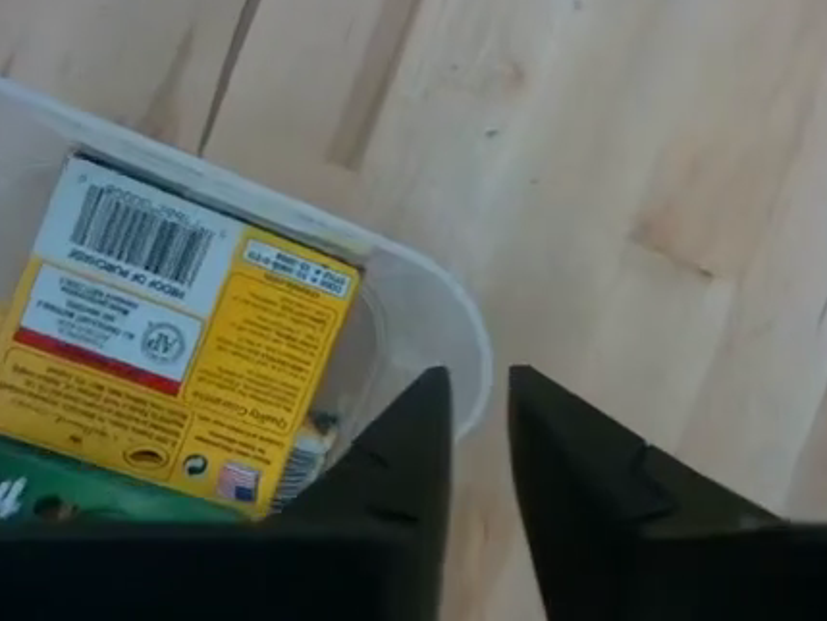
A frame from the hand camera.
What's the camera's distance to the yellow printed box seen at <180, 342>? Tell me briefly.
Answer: 14.0 cm from the camera.
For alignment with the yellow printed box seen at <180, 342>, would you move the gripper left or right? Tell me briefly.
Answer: It's left for the yellow printed box seen at <180, 342>.
